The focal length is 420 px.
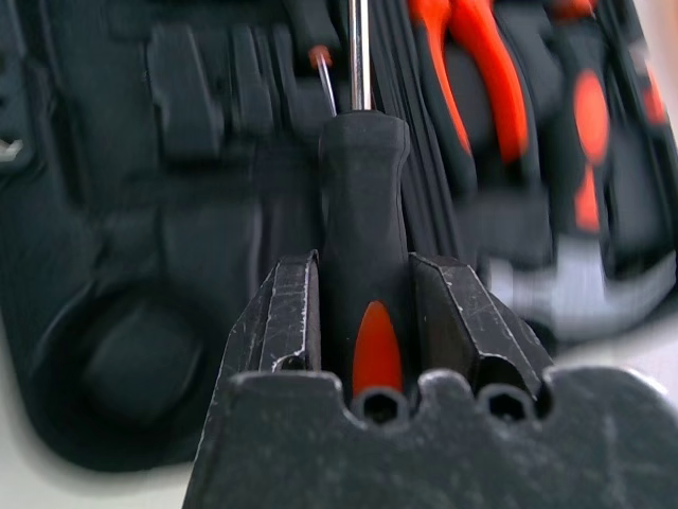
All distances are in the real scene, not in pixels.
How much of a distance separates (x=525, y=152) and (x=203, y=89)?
5.60 inches

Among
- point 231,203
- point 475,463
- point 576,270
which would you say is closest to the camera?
point 475,463

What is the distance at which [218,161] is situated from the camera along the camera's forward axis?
16.1 cm

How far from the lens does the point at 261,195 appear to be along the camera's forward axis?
0.16m

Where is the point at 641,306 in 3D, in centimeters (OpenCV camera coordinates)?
(14.8, 2.6, 19.9)

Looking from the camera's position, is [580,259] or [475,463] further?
[580,259]

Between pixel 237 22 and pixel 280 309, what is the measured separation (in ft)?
0.48

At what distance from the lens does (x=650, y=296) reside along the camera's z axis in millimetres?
201

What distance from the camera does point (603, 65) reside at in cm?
21.8

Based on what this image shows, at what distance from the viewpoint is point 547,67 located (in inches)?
8.14

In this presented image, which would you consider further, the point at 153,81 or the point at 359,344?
the point at 153,81

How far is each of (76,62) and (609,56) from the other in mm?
254

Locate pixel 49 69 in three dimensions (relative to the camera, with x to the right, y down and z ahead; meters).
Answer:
(-0.099, -0.063, 0.144)

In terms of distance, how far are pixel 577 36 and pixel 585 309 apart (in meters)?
0.14

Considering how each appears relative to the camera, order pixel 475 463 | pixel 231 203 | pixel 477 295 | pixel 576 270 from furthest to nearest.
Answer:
pixel 576 270, pixel 231 203, pixel 477 295, pixel 475 463

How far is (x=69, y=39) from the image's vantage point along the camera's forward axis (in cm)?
15.4

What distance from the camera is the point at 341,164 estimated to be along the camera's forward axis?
0.10m

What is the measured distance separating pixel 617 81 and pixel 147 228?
0.798 feet

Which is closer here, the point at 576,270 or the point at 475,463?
the point at 475,463

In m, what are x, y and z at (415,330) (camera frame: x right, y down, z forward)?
(0.018, 0.017, 0.093)

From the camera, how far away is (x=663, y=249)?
0.21m

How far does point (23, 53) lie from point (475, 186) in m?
0.18

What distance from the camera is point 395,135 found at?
0.10 meters
